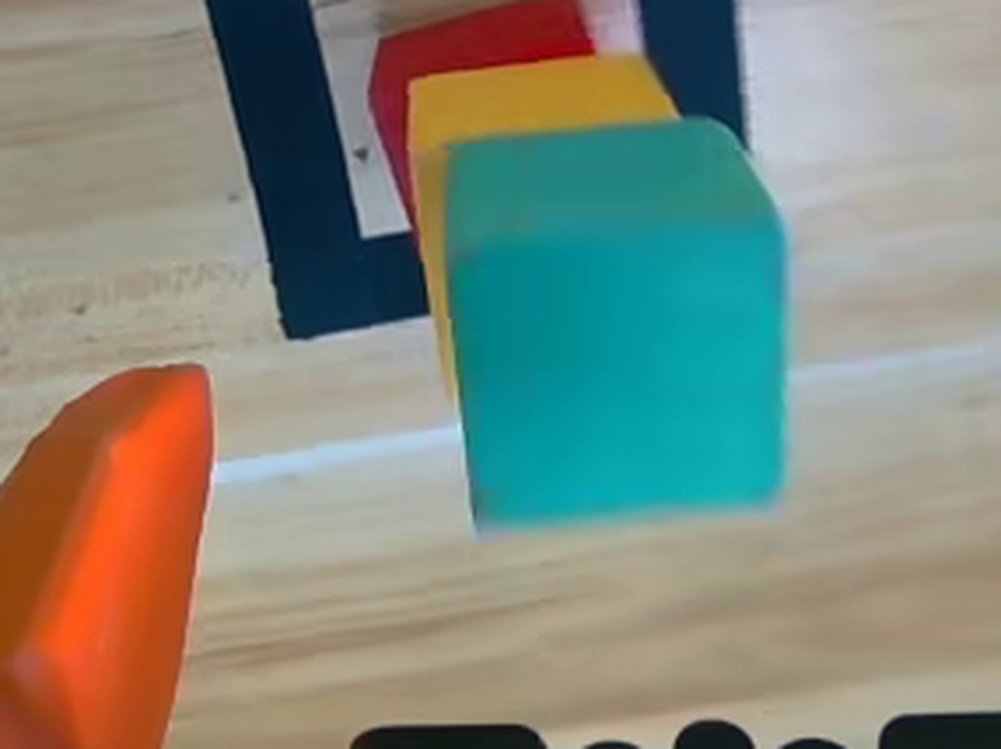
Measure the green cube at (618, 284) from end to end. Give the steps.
True span ~ 5.1 cm
Edge pixels: (605, 128), (638, 511)
Apparent span = sqrt((638 - 605)**2 + (511 - 128)**2) = 384 px
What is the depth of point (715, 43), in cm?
27.3
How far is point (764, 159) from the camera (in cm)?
28.4
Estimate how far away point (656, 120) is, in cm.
19.4
